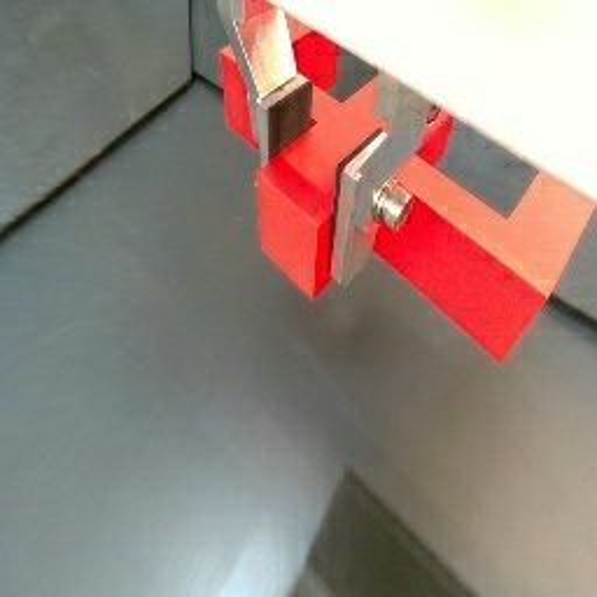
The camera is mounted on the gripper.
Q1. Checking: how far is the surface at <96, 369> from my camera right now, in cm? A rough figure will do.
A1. 22 cm

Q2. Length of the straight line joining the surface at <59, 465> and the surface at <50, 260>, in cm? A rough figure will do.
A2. 12 cm

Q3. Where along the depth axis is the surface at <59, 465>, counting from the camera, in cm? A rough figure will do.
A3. 19 cm

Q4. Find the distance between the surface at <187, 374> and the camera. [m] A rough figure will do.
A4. 0.21 m

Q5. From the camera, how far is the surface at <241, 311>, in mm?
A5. 230 mm

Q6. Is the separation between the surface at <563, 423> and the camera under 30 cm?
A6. yes

